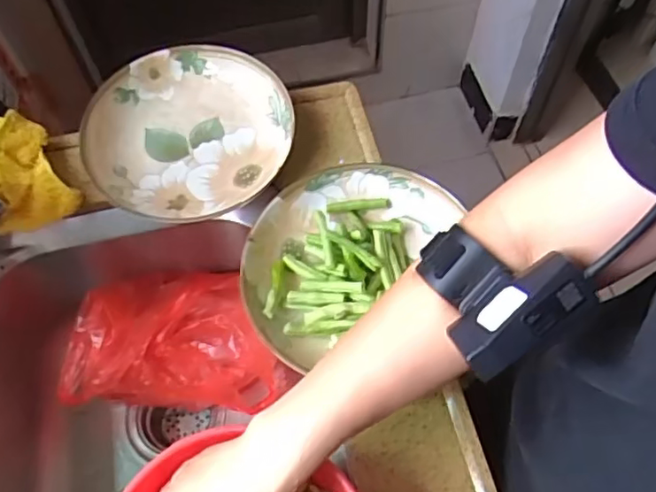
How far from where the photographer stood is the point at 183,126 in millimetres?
603

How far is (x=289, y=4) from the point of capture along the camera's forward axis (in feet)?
4.799

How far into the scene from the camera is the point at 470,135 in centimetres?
156.6

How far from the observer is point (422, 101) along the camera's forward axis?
1.647m

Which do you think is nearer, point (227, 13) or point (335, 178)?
point (335, 178)

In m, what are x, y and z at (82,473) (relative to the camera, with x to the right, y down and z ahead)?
(-0.254, 0.236, 0.619)

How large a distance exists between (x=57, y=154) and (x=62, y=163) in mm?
12

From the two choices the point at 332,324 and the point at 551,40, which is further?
the point at 551,40

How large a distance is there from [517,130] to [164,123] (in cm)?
113.5

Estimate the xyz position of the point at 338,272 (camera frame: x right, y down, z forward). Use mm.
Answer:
(9, 22, 495)

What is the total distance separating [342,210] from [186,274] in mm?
223

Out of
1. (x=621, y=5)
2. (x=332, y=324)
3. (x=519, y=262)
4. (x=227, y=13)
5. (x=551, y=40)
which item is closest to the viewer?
(x=519, y=262)

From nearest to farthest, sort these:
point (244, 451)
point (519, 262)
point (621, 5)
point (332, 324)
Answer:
point (519, 262), point (244, 451), point (332, 324), point (621, 5)

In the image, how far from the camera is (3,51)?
1.167 meters

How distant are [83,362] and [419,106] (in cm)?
128.2

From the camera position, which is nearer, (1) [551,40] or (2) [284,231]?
(2) [284,231]

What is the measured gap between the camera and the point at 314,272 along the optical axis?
1.659 ft

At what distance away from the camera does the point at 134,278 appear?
0.646 meters

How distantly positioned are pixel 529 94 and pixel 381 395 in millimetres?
1256

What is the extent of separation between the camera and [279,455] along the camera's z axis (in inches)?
13.82

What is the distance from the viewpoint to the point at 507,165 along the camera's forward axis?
1596mm

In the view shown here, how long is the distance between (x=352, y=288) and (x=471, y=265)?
0.570 feet

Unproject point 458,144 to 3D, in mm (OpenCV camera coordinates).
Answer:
(333, -259, 1534)
